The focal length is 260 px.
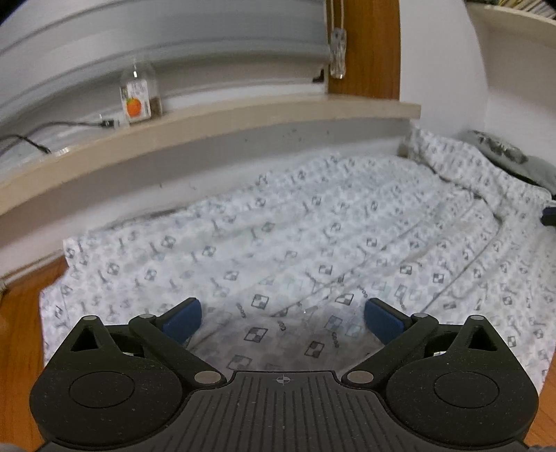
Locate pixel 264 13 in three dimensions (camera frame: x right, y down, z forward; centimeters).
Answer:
(-2.9, -33.1, 28.2)

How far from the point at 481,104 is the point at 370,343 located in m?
0.90

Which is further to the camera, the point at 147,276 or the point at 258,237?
the point at 258,237

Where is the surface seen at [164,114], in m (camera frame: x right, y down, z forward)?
(-0.146, -0.149, 0.271)

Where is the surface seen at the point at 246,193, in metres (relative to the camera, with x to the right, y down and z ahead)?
(-0.041, -0.047, 0.284)

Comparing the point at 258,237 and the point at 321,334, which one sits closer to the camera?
the point at 321,334

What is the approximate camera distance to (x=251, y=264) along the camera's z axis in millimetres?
194

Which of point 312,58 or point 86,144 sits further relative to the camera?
point 312,58

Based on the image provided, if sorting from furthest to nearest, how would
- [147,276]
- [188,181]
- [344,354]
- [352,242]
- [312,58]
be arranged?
[312,58] → [188,181] → [352,242] → [147,276] → [344,354]

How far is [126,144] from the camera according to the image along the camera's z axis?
20.3 cm

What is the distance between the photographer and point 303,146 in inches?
14.00

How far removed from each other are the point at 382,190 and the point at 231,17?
31.9cm

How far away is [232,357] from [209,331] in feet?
0.08

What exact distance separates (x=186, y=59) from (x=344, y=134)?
26.1cm

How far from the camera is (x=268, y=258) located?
198mm

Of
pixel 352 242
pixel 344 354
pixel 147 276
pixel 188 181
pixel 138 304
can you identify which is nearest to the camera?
pixel 344 354

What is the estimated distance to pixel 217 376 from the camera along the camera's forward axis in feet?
0.20

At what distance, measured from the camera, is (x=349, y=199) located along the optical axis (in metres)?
0.27

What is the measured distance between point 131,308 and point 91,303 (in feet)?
0.16

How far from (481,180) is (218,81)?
0.45 m

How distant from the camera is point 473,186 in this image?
0.33m

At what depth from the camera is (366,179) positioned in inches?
12.16

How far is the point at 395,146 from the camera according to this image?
0.46 m
